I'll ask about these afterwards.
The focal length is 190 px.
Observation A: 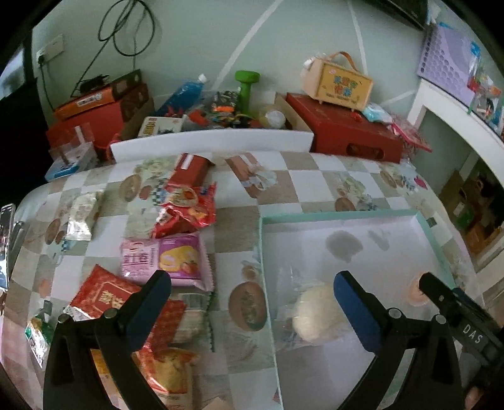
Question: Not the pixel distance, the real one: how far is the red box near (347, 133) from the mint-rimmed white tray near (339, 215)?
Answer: 295 millimeters.

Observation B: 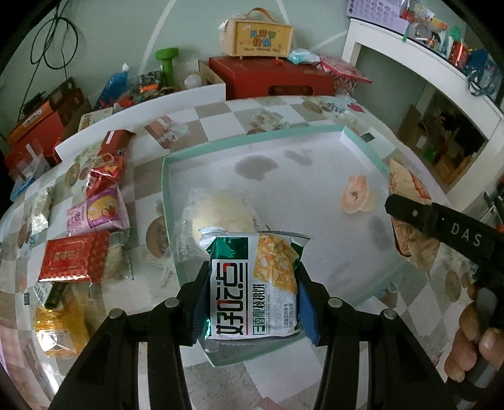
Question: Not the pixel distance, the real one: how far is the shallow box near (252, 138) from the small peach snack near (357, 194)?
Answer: 152 millimeters.

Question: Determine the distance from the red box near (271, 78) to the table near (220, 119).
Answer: 232 millimeters.

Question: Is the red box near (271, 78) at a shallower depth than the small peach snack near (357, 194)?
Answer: No.

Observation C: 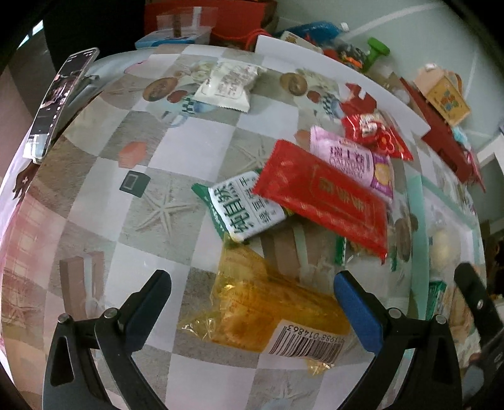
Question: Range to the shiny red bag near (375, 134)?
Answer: 163 millimeters.

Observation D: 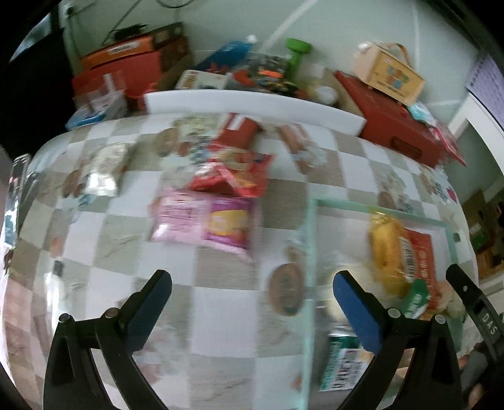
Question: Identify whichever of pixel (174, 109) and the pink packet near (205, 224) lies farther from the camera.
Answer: Pixel (174, 109).

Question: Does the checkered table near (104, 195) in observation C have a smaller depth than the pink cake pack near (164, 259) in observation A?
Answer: Yes.

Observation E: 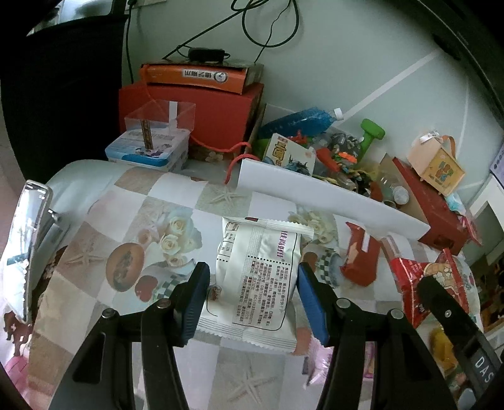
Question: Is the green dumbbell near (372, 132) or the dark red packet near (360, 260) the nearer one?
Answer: The dark red packet.

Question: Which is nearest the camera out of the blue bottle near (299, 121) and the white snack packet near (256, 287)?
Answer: The white snack packet.

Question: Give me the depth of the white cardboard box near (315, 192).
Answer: 269 millimeters.

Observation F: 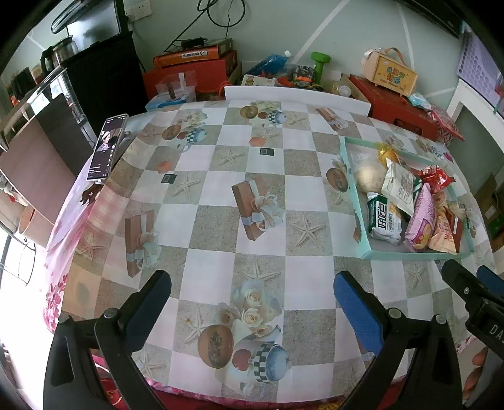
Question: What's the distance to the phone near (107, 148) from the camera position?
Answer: 311 millimeters.

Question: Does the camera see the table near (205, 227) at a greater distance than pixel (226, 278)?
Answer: Yes.

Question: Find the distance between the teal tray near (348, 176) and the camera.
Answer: 287 millimeters.

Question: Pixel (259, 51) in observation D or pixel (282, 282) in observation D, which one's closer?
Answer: Pixel (282, 282) in observation D.

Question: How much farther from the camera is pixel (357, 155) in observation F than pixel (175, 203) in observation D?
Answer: 156 millimeters.

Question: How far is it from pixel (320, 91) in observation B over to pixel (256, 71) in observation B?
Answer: 214 millimeters.

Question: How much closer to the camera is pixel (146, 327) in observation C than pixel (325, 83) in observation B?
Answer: 383 millimeters.

